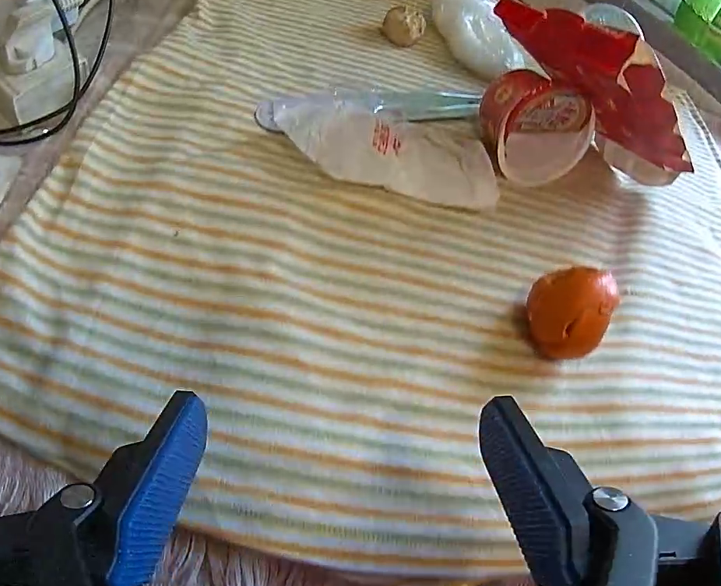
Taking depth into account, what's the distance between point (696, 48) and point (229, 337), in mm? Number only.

639

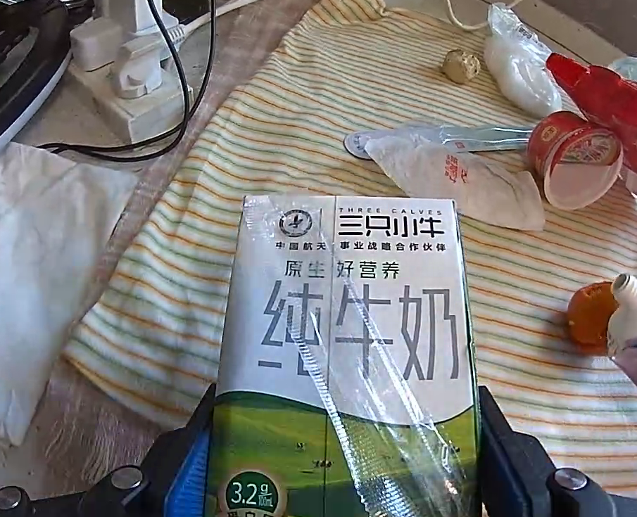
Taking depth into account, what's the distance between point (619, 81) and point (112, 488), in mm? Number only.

297

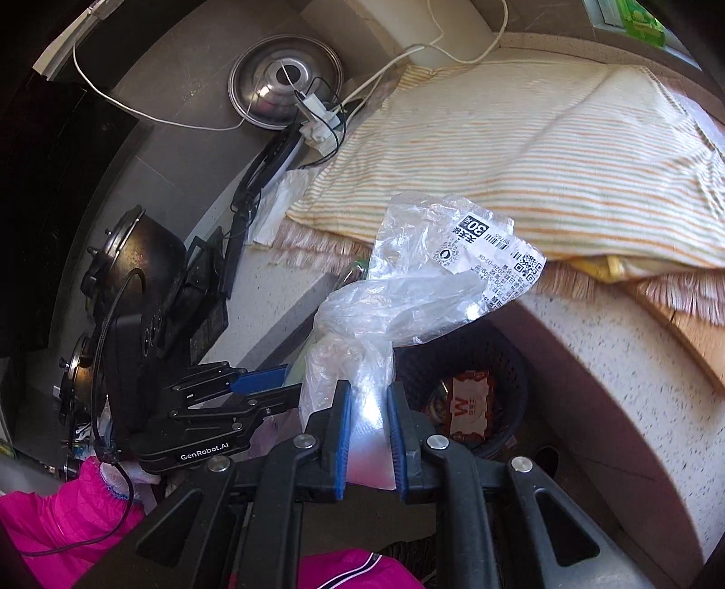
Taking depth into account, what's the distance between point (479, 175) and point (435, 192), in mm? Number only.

48

